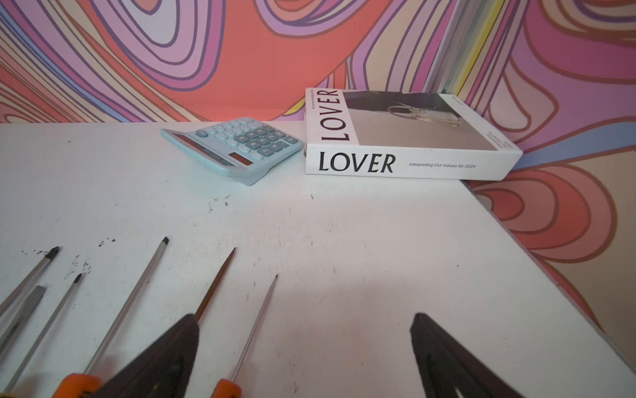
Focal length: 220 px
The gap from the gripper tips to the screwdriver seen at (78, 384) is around 14.1 cm.
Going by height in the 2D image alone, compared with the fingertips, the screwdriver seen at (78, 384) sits lower.
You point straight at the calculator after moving 9.0 cm left and 1.6 cm up.
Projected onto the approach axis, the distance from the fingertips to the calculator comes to 21.8 cm.
